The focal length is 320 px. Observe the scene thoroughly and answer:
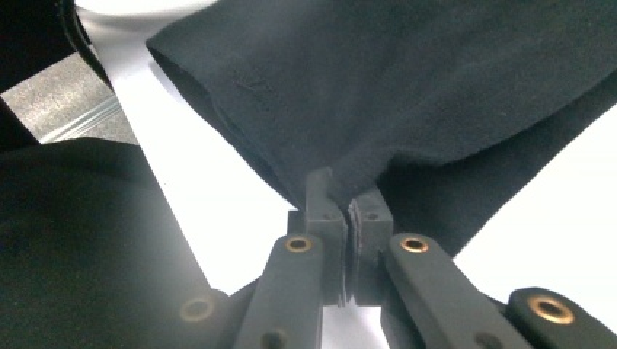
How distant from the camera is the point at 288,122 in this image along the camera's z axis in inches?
5.15

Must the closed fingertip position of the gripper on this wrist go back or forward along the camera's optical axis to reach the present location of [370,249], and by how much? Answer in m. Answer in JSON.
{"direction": "back", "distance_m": 0.033}

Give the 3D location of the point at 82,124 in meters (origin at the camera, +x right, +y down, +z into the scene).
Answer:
(-0.857, -0.187, 1.191)

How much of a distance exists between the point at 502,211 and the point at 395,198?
3.7 cm

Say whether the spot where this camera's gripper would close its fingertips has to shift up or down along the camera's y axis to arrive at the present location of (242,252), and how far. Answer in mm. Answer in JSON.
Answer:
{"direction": "down", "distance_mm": 26}

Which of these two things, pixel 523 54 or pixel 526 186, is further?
pixel 523 54

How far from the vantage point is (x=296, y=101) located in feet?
0.46

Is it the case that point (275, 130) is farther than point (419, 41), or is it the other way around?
point (419, 41)

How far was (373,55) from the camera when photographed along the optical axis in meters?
0.15

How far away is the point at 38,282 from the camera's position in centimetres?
18.1

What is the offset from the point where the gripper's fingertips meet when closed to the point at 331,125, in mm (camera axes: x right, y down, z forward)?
(1, -26, 17)

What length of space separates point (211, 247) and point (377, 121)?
8.6cm

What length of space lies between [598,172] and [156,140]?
0.20m

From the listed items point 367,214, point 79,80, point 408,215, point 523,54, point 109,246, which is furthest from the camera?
point 79,80

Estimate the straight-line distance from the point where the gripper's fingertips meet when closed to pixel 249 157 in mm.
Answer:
43

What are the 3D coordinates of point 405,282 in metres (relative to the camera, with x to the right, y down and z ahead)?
(0.019, 0.022, 0.063)

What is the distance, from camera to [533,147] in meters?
0.12

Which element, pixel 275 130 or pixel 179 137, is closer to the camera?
pixel 275 130

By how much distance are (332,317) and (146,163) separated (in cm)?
20.9

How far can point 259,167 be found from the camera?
0.13m

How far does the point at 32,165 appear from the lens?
23.8cm

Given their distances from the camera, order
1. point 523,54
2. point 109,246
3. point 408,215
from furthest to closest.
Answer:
point 109,246, point 523,54, point 408,215

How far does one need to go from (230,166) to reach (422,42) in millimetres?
110

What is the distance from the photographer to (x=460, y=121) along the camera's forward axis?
0.12 meters

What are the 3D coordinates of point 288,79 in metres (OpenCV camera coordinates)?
(-0.009, -0.044, 0.147)

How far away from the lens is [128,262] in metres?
0.19

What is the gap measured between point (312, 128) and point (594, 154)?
0.393 feet
